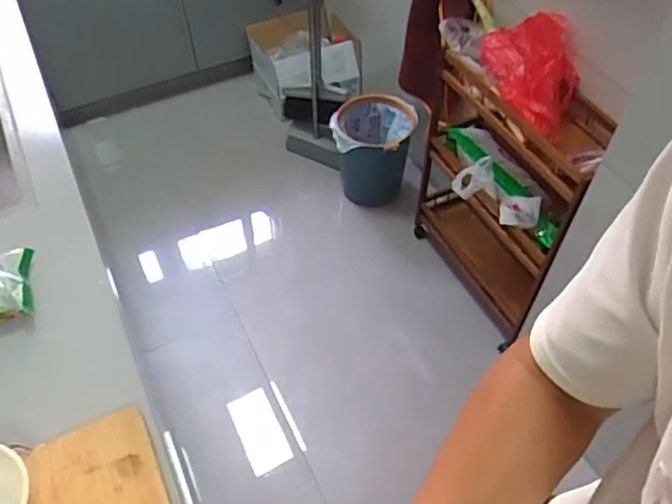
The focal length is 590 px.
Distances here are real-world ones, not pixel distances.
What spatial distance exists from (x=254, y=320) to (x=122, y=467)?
3.181 ft

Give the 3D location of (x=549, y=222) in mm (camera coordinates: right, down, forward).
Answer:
(515, -70, 1430)

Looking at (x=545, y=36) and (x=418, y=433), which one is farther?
(x=418, y=433)

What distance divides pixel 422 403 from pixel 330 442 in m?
0.28

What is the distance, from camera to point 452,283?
182.7 centimetres

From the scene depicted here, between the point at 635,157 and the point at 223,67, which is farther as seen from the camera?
the point at 223,67

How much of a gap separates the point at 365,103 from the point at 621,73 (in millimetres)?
869

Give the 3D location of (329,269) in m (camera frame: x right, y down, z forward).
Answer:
(-0.020, 0.054, 1.833)

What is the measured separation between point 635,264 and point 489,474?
0.20 metres

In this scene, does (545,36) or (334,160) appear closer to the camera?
(545,36)

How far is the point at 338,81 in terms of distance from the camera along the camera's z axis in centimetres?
234.0

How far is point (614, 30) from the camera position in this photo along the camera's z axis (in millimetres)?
1323

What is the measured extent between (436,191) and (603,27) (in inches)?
27.80

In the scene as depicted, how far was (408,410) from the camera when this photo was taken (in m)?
1.64

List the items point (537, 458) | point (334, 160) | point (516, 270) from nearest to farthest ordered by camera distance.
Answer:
point (537, 458), point (516, 270), point (334, 160)

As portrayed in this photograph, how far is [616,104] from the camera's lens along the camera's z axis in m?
1.35

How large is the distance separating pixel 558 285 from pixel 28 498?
42.71 inches

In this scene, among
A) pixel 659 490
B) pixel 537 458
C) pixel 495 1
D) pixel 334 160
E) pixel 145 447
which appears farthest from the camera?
pixel 334 160

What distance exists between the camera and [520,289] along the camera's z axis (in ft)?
5.66

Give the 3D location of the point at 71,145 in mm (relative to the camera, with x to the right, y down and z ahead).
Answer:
(-1010, -406, 2263)

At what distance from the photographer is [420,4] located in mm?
1605

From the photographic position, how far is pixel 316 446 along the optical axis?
157.3 cm

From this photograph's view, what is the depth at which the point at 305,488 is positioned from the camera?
1524mm
